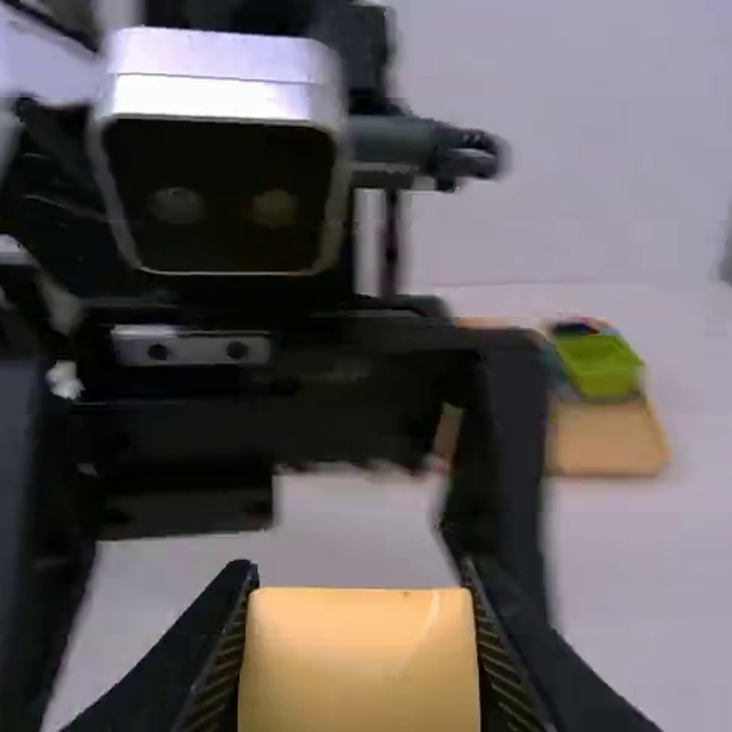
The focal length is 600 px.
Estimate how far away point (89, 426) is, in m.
0.148
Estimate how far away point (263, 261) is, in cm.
11.2
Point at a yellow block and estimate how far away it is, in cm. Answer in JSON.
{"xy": [339, 659], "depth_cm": 7.7}
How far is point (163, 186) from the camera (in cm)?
9.5
